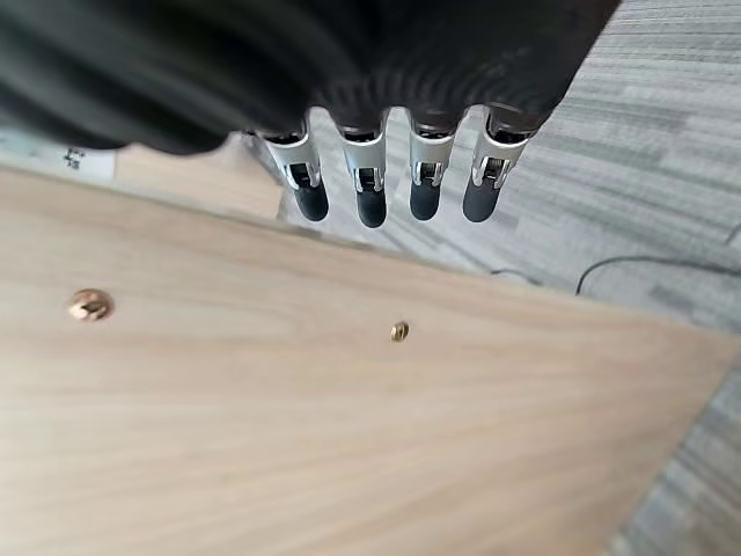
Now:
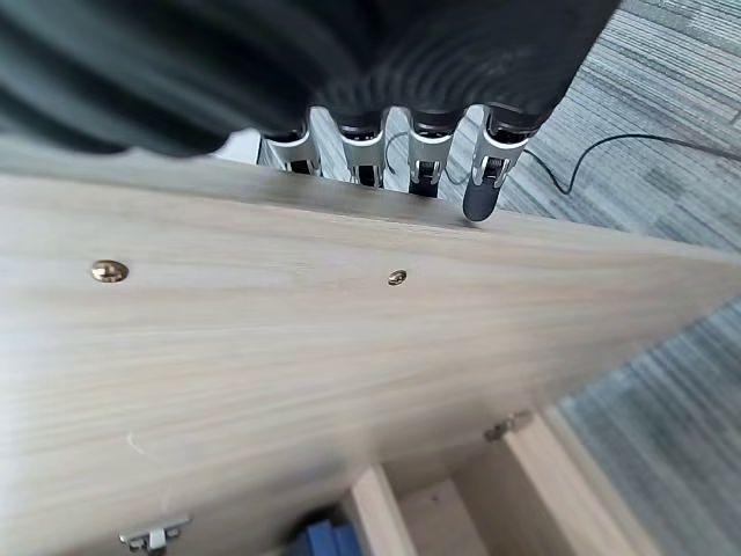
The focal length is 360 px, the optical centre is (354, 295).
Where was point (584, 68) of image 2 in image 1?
[564, 199]
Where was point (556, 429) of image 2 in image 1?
out of view
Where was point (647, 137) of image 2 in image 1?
[646, 256]
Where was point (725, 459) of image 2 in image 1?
out of view
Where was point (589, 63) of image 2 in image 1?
[569, 194]
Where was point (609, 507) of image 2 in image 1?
out of view
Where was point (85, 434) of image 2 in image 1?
out of view
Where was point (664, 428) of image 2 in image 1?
out of view
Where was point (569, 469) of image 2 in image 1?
out of view
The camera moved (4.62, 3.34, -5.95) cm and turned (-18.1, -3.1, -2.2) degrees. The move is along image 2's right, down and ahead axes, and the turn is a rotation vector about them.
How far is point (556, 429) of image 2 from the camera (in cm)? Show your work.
Same point in image 1: out of view, so can't triangulate
Estimated depth ≈ 69.8 cm
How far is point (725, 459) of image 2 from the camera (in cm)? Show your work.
Same point in image 1: out of view, so can't triangulate
Estimated depth ≈ 52.7 cm
